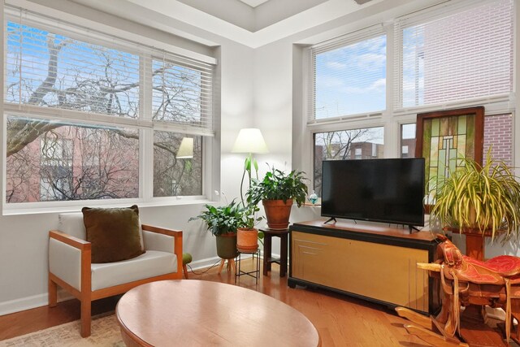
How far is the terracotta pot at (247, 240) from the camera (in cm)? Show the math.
Edges: (246, 227), (246, 252)
True size ≈ 24.7 cm
Size in the image = 252 - 227 = 25 px
Focal length ≈ 350 px
Depth = focal length * true size / size in the image = 350 * 24.7 / 25 = 345.8 cm
